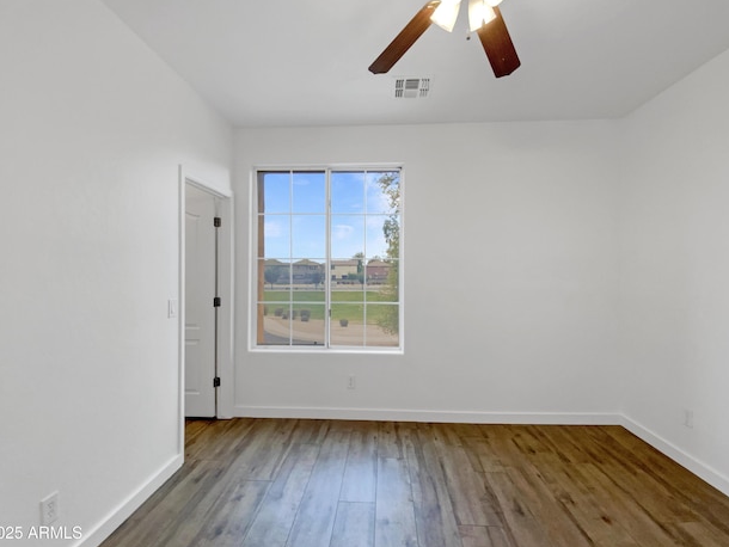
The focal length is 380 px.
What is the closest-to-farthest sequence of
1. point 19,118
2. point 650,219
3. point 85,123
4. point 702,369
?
point 19,118
point 85,123
point 702,369
point 650,219

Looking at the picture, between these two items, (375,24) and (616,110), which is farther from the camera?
(616,110)

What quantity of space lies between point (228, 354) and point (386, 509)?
202 centimetres

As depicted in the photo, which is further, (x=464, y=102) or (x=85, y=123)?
(x=464, y=102)

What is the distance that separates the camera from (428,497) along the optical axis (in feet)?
7.50

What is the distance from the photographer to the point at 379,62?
5.77 ft

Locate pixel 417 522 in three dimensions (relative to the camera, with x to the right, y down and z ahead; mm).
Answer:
(287, 1343, 2058)

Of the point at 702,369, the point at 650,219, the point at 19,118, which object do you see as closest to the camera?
the point at 19,118

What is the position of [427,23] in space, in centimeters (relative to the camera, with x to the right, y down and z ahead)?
(26, -104, 158)

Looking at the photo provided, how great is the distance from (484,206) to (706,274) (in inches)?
64.2

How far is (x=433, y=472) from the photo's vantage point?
2572mm

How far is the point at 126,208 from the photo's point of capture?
2119 millimetres

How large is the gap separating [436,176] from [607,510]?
2.70 m

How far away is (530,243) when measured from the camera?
3.42 metres

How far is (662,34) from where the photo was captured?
2.15 meters

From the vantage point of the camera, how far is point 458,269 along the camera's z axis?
136 inches

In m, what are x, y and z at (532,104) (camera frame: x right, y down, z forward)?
(1.36, -1.36, 3.06)

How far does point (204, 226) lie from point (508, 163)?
111 inches

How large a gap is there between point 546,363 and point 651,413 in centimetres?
82

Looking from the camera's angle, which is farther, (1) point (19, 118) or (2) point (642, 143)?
(2) point (642, 143)

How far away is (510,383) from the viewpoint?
3422 mm

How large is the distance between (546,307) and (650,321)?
76cm

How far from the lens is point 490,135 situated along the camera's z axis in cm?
344
